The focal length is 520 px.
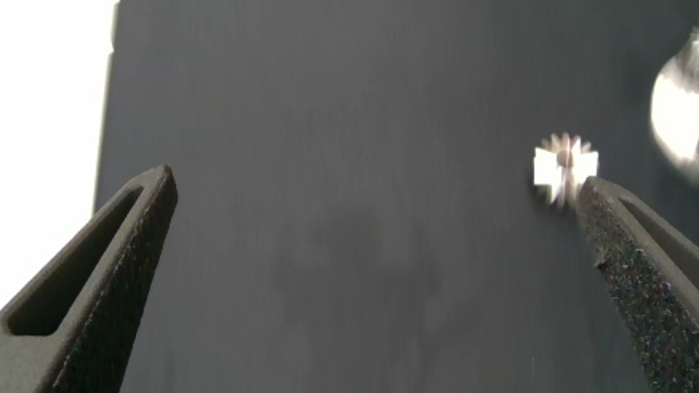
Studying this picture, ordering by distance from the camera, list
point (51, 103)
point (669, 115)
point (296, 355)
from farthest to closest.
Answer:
point (51, 103), point (669, 115), point (296, 355)

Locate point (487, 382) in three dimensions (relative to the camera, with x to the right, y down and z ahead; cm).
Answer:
(10.0, 13.7, 38.0)

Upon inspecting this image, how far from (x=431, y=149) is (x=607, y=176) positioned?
0.150m

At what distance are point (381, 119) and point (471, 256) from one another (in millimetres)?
155

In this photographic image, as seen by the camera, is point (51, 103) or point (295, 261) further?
point (51, 103)

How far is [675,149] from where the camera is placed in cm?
45.2

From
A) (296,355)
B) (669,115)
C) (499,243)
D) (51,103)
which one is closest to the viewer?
(296,355)

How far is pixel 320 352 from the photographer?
15.71 inches

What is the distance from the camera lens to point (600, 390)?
1.219 ft

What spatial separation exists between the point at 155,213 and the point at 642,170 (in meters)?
0.445

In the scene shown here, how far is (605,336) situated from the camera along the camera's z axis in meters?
0.388

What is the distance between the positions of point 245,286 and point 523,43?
1.165ft

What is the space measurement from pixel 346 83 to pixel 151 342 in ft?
0.971

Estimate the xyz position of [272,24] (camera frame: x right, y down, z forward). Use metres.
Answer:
(-0.083, -0.184, 0.556)

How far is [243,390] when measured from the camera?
0.391 metres

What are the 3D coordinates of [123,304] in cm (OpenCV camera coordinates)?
(-4.1, 2.0, 9.2)

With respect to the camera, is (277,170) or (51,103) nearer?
(277,170)

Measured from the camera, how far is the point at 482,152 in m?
0.466

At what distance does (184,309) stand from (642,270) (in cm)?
38.3

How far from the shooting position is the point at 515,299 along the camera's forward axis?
0.405 meters

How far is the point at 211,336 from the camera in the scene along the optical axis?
0.411 meters

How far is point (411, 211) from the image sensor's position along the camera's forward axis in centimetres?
44.6

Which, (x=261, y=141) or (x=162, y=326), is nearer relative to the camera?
(x=162, y=326)
